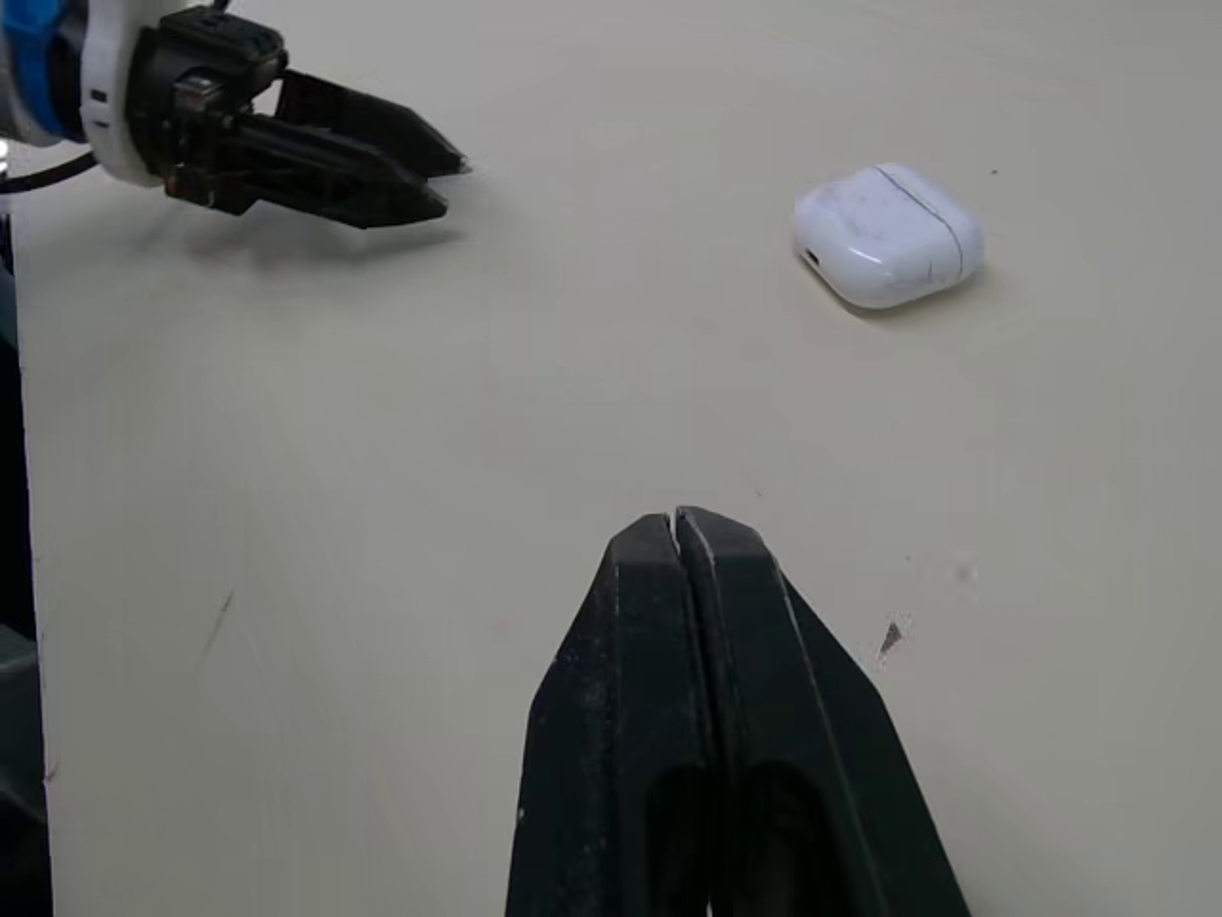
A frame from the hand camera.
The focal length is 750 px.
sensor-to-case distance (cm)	22.6
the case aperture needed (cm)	4.9
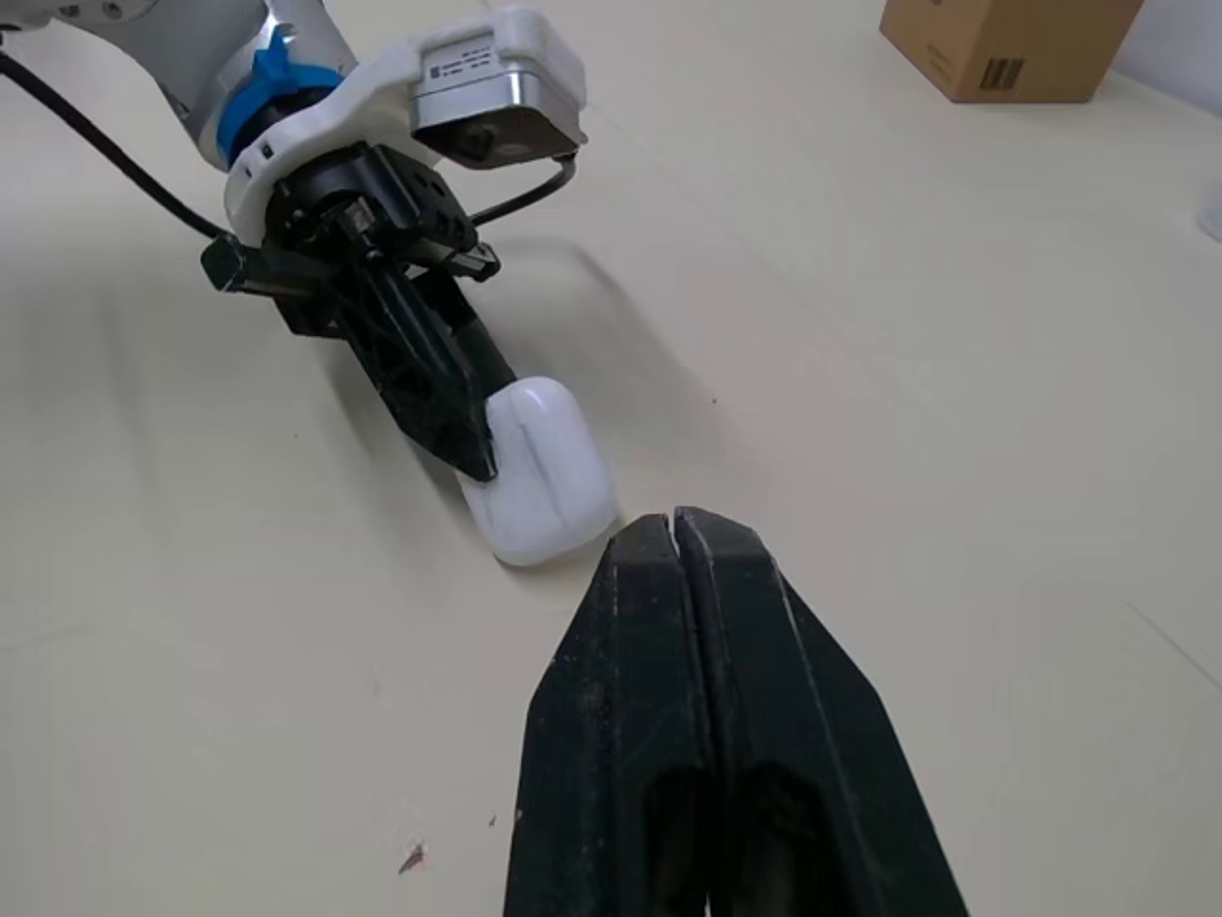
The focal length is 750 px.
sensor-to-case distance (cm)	22.0
